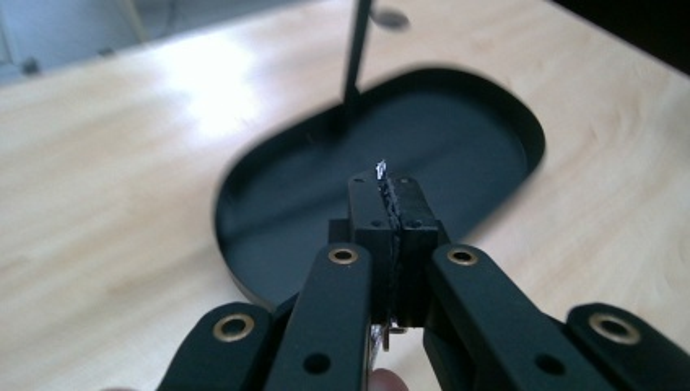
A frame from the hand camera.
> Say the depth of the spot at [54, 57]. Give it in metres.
About 1.326 metres.
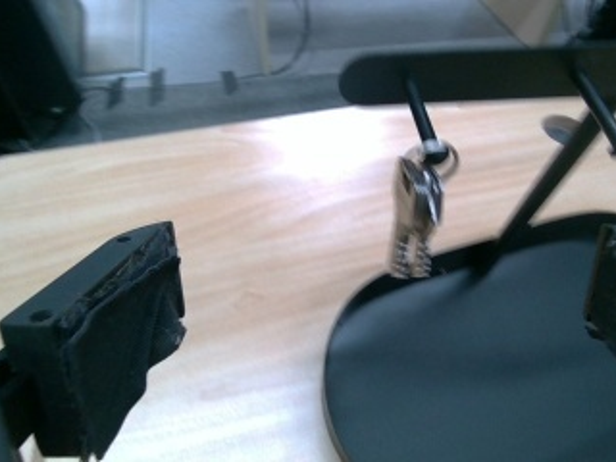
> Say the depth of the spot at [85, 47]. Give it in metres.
About 1.667 metres.
